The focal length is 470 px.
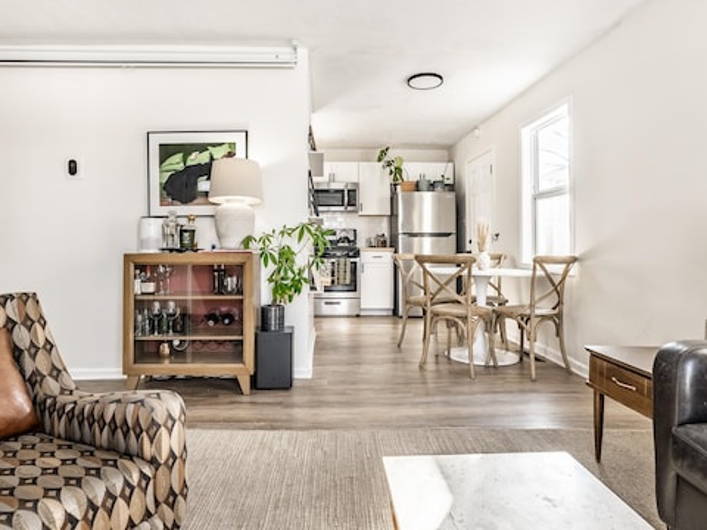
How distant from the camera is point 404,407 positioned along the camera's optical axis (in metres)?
2.97

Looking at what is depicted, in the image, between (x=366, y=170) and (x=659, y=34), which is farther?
(x=366, y=170)

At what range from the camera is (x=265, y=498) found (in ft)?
6.00

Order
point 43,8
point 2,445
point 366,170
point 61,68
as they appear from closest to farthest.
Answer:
point 2,445
point 43,8
point 61,68
point 366,170

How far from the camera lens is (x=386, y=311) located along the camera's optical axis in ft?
23.4

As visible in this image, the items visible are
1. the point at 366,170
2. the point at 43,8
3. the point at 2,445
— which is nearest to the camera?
the point at 2,445

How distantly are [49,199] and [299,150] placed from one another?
195cm

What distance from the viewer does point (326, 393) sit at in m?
3.21

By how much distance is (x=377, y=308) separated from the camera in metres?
7.09

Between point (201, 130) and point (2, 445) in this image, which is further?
point (201, 130)

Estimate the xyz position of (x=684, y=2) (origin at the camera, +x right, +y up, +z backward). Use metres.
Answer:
(1.89, 1.51, -2.87)

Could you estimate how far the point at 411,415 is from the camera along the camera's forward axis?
2.82 meters

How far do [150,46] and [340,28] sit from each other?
142 cm

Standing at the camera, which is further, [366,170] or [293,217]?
[366,170]

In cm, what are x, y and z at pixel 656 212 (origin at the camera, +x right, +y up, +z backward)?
(187, 33, -310)

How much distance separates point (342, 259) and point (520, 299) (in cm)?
289

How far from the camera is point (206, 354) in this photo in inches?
128

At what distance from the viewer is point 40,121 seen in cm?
341

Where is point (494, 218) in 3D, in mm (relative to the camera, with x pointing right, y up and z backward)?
(1638, 545, -5688)

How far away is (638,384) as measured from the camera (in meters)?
1.89

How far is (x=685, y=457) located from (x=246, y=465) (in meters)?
1.62

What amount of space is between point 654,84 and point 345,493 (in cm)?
304

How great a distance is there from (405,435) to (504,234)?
344 centimetres
